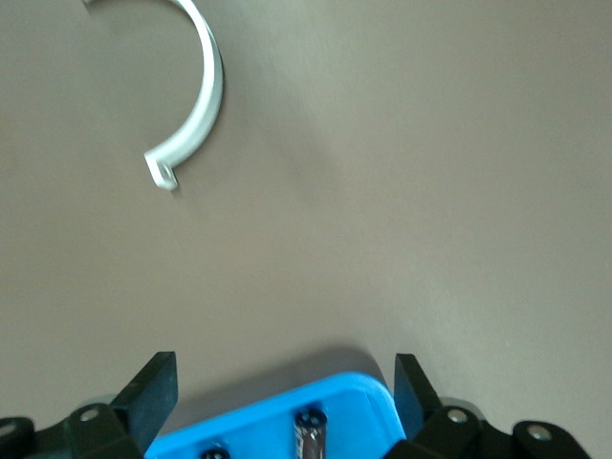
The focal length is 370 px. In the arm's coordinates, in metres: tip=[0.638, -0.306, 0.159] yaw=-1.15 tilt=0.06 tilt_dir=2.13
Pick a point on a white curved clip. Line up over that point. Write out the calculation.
White curved clip: pixel (164, 157)
Where the gripper would land: (309, 285)
Error right in the picture ≈ -0.116 m
Error up in the picture ≈ 0.113 m
Picture right, in the arm's axes = (cos(yaw), sin(yaw)) = (cos(-1.15), sin(-1.15)) = (0.408, -0.913)
Picture up, in the arm's axes = (-sin(yaw), cos(yaw)) = (0.913, 0.408)
Move = error right × picture right + error up × picture up = -0.116 × (0.408, -0.913) + 0.113 × (0.913, 0.408) = (0.056, 0.152) m
New position = tip + move = (0.638, -0.306) + (0.056, 0.152) = (0.694, -0.154) m
Length of the move = √(0.056² + 0.152²) = 0.162 m
Lined up before the move (within 0.02 m)? 0.162 ≥ 0.02, so no
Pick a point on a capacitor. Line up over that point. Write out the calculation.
Capacitor: pixel (311, 421)
Where the gripper would land: (309, 285)
Error right in the picture ≈ -0.001 m
Error up in the picture ≈ -0.117 m
Picture right, in the arm's axes = (cos(yaw), sin(yaw)) = (cos(-1.15), sin(-1.15)) = (0.408, -0.913)
Picture up, in the arm's axes = (-sin(yaw), cos(yaw)) = (0.913, 0.408)
Move = error right × picture right + error up × picture up = -0.001 × (0.408, -0.913) + (-0.117) × (0.913, 0.408) = (-0.107, -0.047) m
New position = tip + move = (0.638, -0.306) + (-0.107, -0.047) = (0.531, -0.353) m
Length of the move = √((-0.107)² + (-0.047)²) = 0.117 m
Lined up before the move (within 0.02 m)? 0.117 ≥ 0.02, so no
